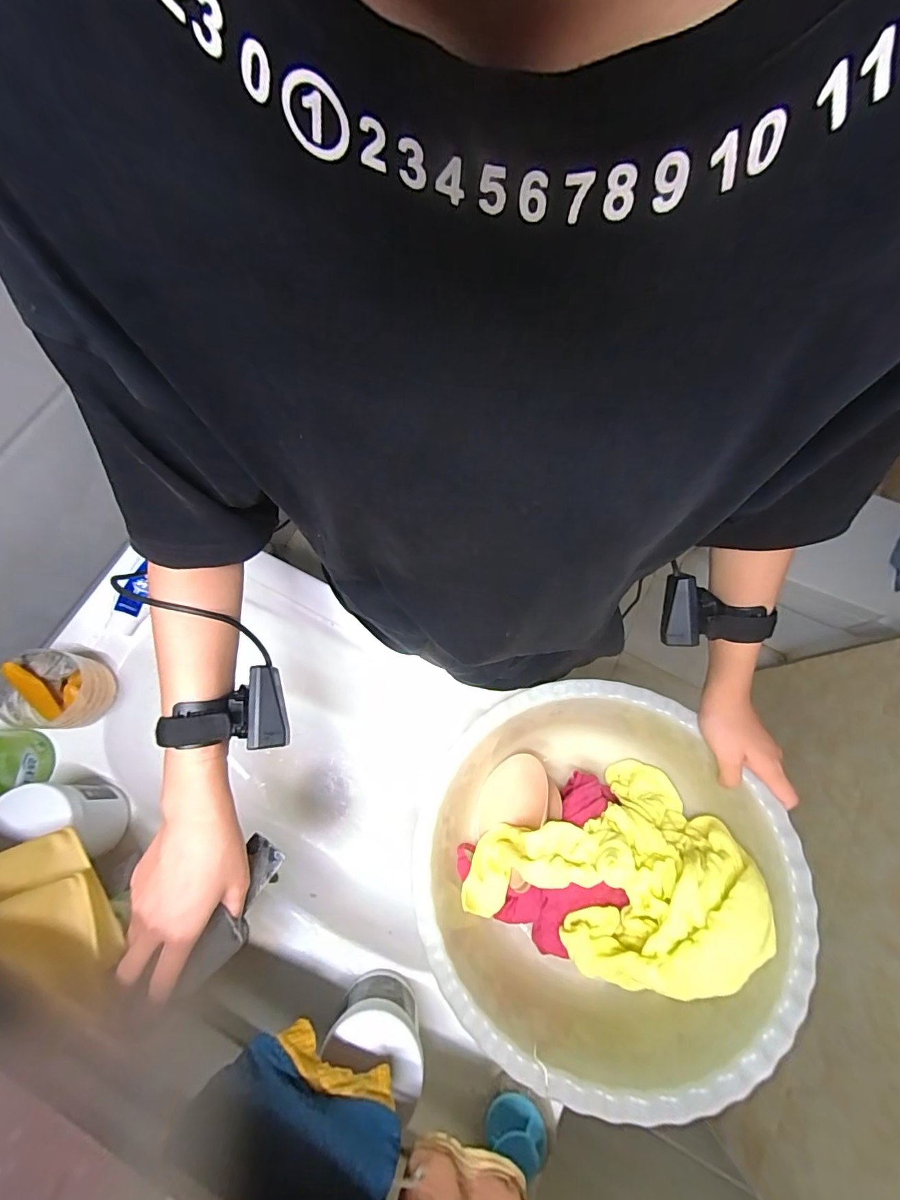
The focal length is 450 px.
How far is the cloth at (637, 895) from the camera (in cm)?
47.1
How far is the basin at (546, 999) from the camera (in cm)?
48.2
